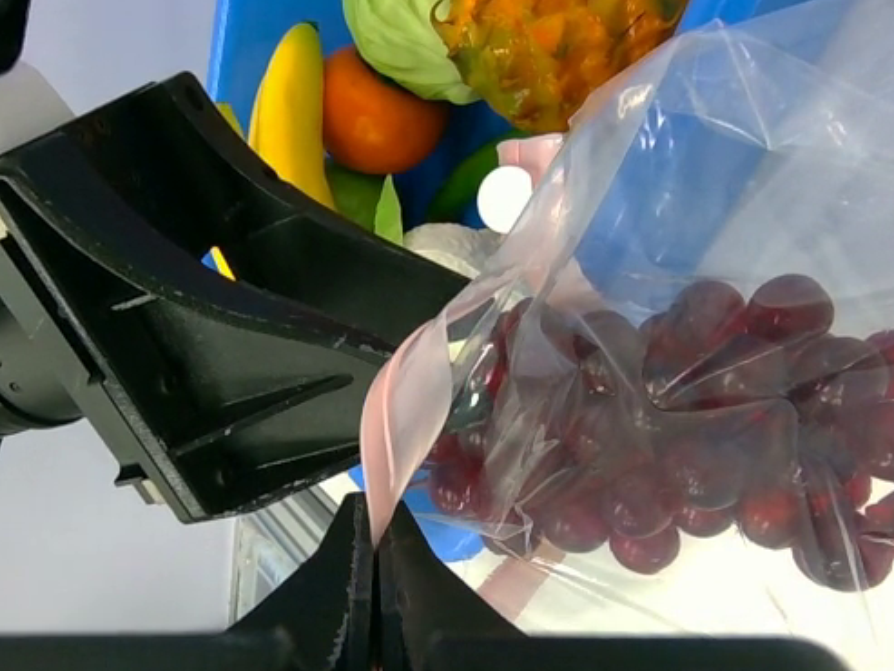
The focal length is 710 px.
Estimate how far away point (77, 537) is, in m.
0.701
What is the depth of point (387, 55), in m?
0.354
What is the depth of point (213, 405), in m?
0.187
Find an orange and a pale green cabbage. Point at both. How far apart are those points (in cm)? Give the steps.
Orange: at (383, 129), depth ≈ 39.9 cm
Pale green cabbage: at (390, 6), depth ≈ 33.5 cm
Gap across the image ≈ 3.4 cm
Depth gap = 39.9 - 33.5 = 6.4 cm
Total distance = sqrt(gap across the image^2 + depth gap^2) = sqrt(3.4^2 + 6.4^2) = 7.2 cm
